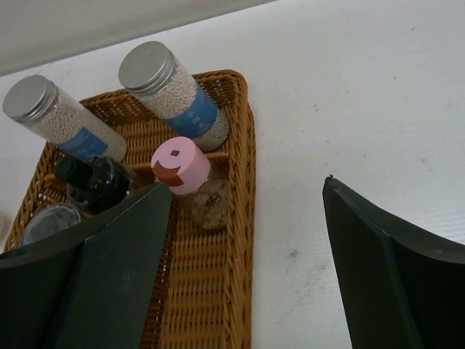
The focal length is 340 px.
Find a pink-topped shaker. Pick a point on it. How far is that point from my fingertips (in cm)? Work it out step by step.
Where the fingertips would meet: pixel (245, 188), depth ≈ 14.9 cm
Pink-topped shaker: pixel (198, 184), depth ≈ 32.4 cm
Forward = object depth − fingertip depth = 32.4 − 14.9 = 17.5 cm
Right of the fingertips ≈ -5.0 cm
Down from the fingertips ≈ 1.9 cm
Distance = √(forward² + right² + down²) = √(17.5² + (-5.0)² + 1.9²) = 18.3 cm
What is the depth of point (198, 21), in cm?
63.3
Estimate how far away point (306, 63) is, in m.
0.488
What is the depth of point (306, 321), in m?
0.322
